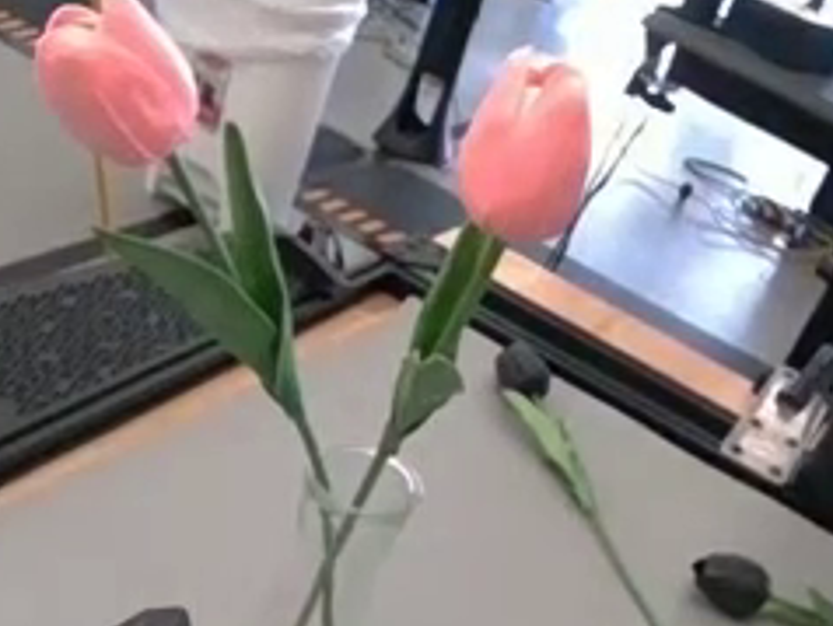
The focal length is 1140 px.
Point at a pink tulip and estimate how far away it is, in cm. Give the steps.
Pixel: (110, 64)
Edge pixels: (60, 122), (169, 40)
Apparent span = √((169 − 60)² + (122 − 40)²) = 136 px
Physical span ≈ 3.4 cm
Distance from the camera = focal length × physical span ÷ apparent span = 1140 × 3.4 ÷ 136 = 28.5 cm
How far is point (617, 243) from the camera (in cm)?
334.9
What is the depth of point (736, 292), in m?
3.307
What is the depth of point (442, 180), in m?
3.393
